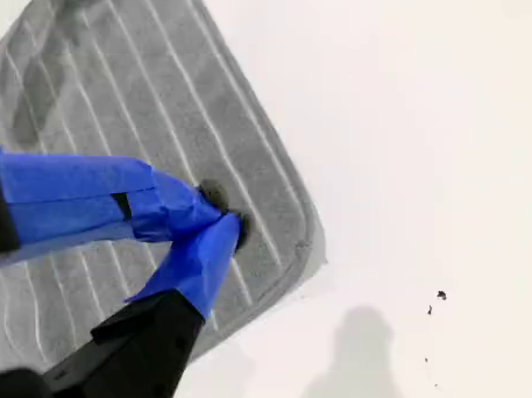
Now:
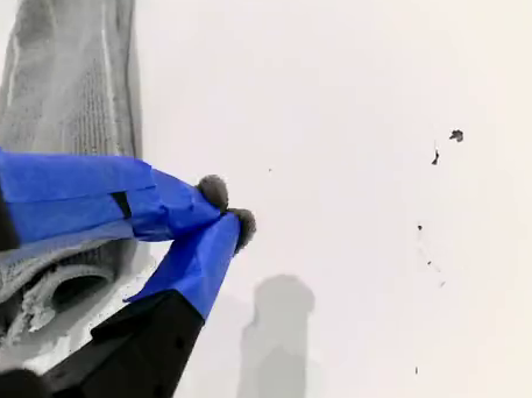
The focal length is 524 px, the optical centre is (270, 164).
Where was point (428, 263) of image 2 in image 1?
[432, 383]
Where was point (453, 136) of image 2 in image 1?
[439, 295]
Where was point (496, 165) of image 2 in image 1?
[469, 321]
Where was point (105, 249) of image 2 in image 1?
hidden
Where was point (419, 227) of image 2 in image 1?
[423, 358]
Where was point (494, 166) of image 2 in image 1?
[467, 322]
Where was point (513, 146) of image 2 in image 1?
[479, 309]
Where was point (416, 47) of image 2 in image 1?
[404, 216]
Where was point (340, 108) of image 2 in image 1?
[353, 255]
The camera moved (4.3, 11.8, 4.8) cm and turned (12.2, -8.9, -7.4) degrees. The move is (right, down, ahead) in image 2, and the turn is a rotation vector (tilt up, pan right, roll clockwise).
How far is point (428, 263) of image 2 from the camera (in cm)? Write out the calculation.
Same point in image 1: (432, 383)
Lens distortion: small
With the camera's turn undone = (432, 383) rotated by (-12.2, 8.9, 7.4) degrees = (511, 580)
Disparity in y = 580 - 263 = 317 px
Pixels from centre = 580 - 164 = 416 px
Depth = (focal length * move down - pixels from centre * move ahead) / disparity = (524 * 11.8 - 416 * 4.8) / 317 = (6183.2 - 1996.8) / 317 = 4186.4 / 317 = 13.2 cm
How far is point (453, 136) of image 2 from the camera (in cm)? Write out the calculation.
Same point in image 1: (439, 295)
Lens distortion: small
With the camera's turn undone = (439, 295) rotated by (-12.2, 8.9, 7.4) degrees = (525, 467)
Disparity in y = 467 - 136 = 331 px
Pixels from centre = 467 - 164 = 303 px
Depth = (focal length * move down - pixels from centre * move ahead) / disparity = (524 * 11.8 - 303 * 4.8) / 331 = (6183.2 - 1454.4) / 331 = 4728.8 / 331 = 14.3 cm
